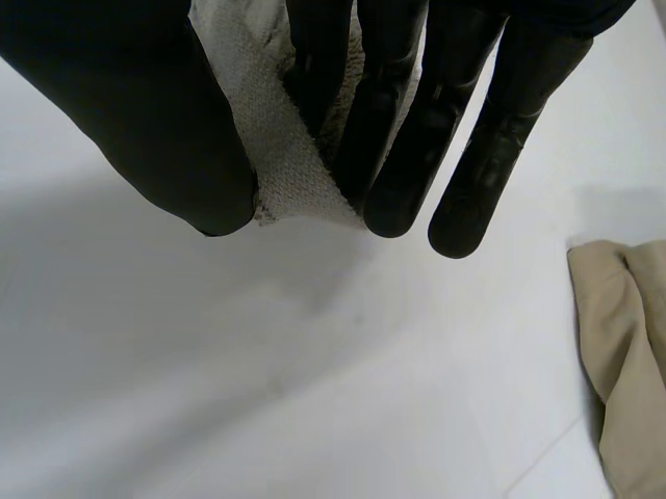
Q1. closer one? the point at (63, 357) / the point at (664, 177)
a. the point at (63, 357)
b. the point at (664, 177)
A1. a.

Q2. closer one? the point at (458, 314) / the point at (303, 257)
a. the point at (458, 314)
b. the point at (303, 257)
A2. b.

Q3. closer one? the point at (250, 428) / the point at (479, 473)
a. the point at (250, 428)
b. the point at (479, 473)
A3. a.

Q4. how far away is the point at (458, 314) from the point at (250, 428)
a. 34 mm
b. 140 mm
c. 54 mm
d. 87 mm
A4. b.

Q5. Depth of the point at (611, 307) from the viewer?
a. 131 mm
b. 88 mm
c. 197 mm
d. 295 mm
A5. d.

